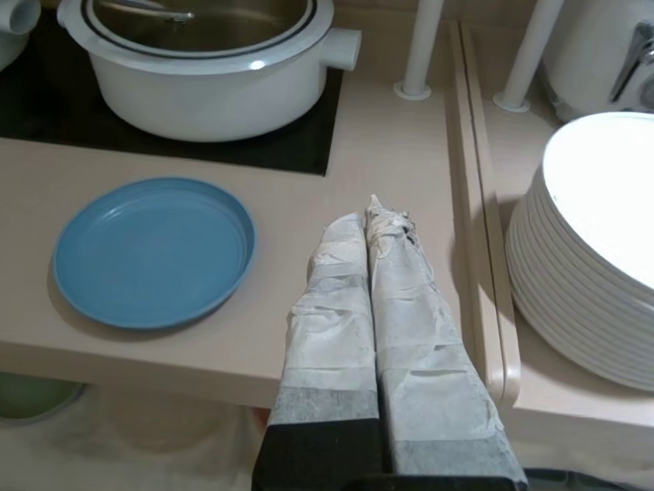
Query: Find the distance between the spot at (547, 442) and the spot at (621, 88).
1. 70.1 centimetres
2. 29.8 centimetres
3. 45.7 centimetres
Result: 3
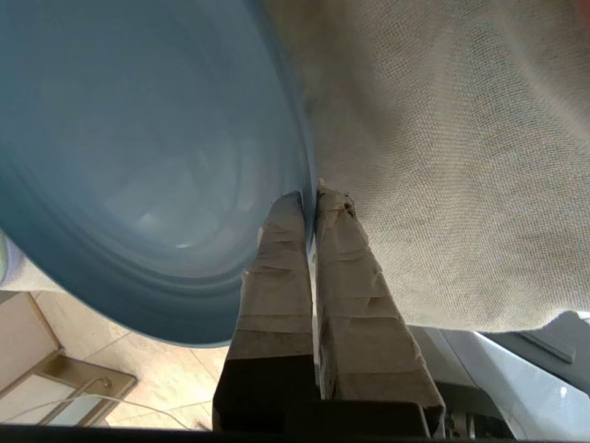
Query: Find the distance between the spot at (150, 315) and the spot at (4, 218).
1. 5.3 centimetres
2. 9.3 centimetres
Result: 2
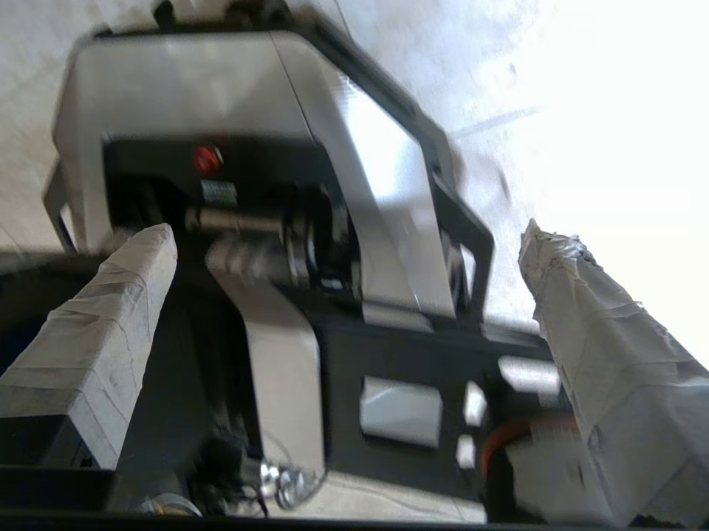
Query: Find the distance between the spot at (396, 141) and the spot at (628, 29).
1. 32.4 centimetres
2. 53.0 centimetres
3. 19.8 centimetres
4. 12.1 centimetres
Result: 1
